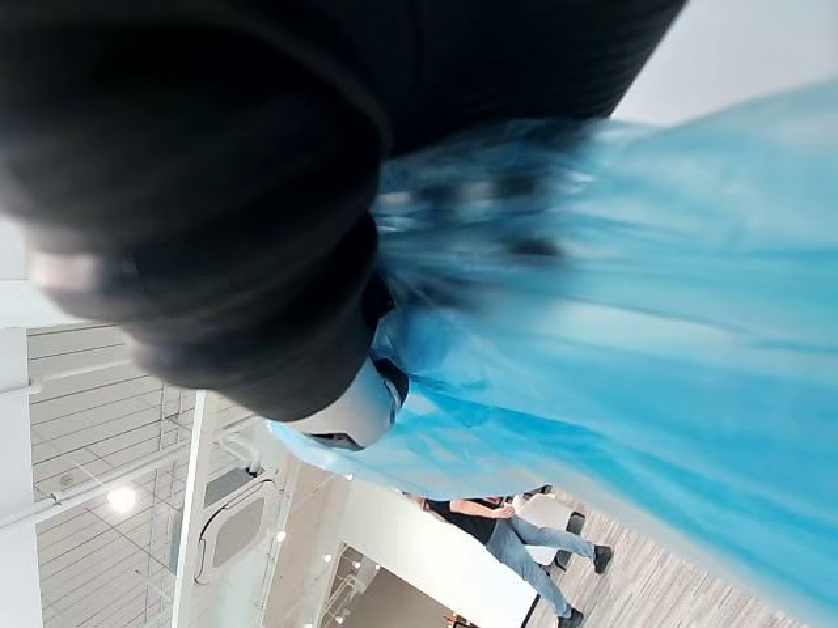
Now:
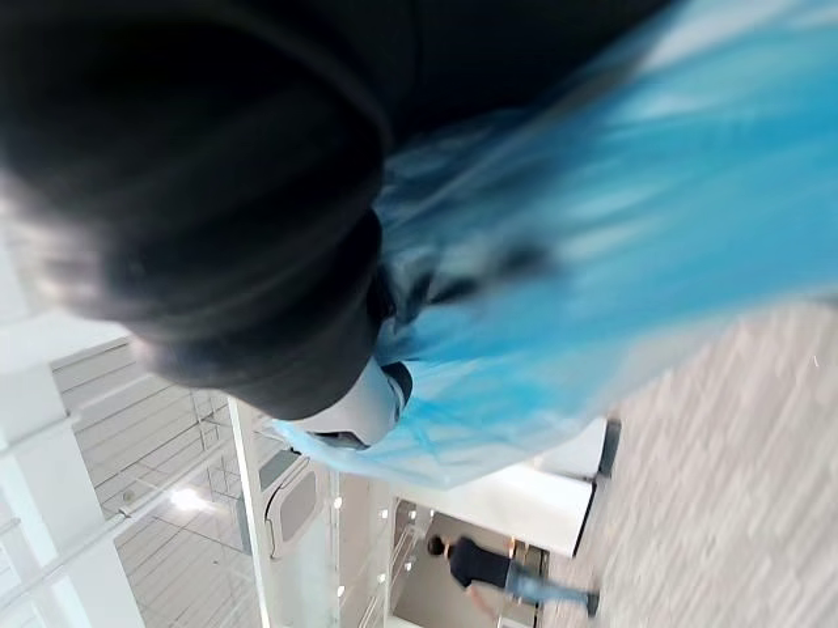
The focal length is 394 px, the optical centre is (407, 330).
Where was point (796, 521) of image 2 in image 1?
out of view
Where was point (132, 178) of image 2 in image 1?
on the gripper
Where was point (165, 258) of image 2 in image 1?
on the gripper
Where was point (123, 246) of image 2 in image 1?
on the gripper
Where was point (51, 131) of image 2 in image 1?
on the gripper
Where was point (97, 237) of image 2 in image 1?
on the gripper
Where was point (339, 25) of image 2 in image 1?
on the gripper
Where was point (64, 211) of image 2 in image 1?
on the gripper
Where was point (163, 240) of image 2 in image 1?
on the gripper
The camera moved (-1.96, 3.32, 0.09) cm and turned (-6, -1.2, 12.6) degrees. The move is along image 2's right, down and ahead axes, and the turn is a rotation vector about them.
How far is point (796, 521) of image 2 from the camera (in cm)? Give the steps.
In image 1: out of view, so can't triangulate
Depth by eye: about 113.0 cm
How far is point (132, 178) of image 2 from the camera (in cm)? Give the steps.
In image 1: it moves with the camera, so can't triangulate
Depth by eye: about 5.3 cm
